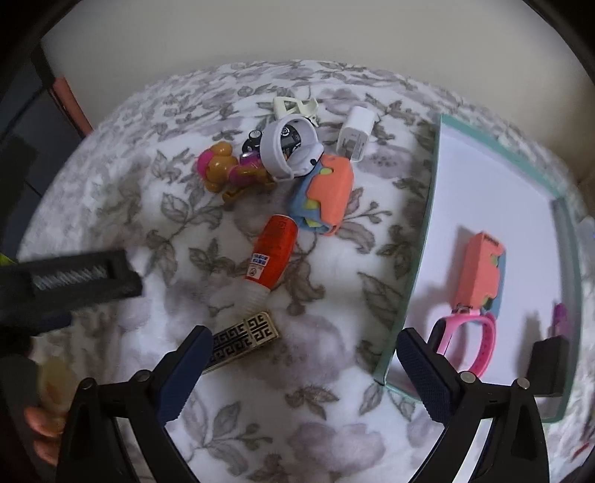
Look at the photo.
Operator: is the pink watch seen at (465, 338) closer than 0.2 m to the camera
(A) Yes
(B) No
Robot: A
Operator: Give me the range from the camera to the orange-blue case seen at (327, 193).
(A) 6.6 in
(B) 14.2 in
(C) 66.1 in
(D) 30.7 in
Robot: A
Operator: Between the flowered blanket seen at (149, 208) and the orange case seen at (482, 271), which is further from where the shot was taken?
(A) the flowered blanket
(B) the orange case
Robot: A
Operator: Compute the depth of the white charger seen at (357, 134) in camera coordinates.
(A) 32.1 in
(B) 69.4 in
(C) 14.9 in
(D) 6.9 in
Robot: D
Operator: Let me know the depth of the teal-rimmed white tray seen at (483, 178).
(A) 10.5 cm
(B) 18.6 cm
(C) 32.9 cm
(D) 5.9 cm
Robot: B
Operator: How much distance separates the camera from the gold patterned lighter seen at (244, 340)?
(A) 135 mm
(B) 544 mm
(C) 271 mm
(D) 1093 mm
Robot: A
